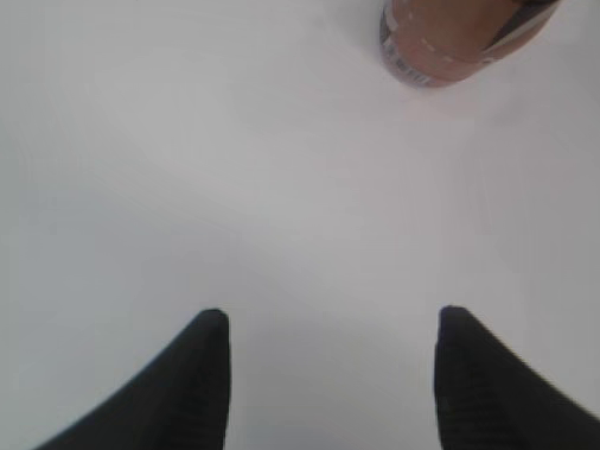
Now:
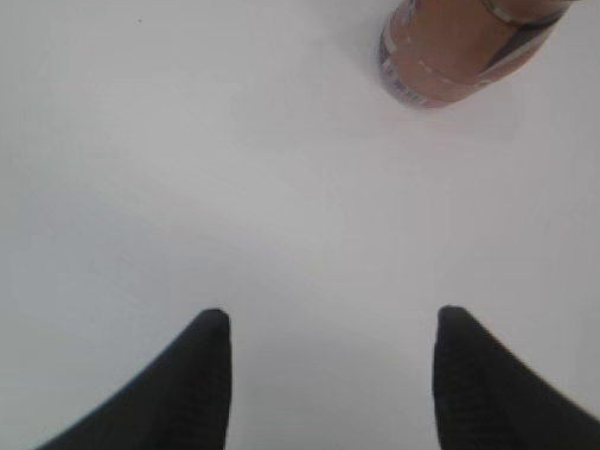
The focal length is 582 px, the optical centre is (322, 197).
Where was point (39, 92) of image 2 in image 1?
[35, 71]
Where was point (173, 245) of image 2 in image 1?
[172, 226]
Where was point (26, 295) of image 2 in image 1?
[24, 276]
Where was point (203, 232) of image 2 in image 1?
[202, 213]
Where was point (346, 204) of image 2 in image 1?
[347, 186]
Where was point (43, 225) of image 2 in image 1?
[40, 206]
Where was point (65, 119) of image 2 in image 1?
[61, 99]
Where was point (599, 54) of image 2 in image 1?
out of view
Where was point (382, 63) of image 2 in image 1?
[383, 42]
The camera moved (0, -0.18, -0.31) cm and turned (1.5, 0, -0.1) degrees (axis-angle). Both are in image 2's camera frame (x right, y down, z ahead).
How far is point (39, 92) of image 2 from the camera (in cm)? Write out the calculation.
Same point in image 1: (35, 71)
Lens distortion: small
Without the rotation = (35, 71) rotated by (-1.5, 0, 0.1) degrees = (37, 86)
Shift in y = 86 - 92 = -6 px, too small to triangulate
Estimated depth ≈ 27.5 cm
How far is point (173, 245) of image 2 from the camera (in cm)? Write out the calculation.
Same point in image 1: (172, 226)
Lens distortion: small
Without the rotation = (172, 226) rotated by (-1.5, 0, 0.1) degrees = (172, 241)
Shift in y = 241 - 245 = -4 px, too small to triangulate
Estimated depth ≈ 28.3 cm
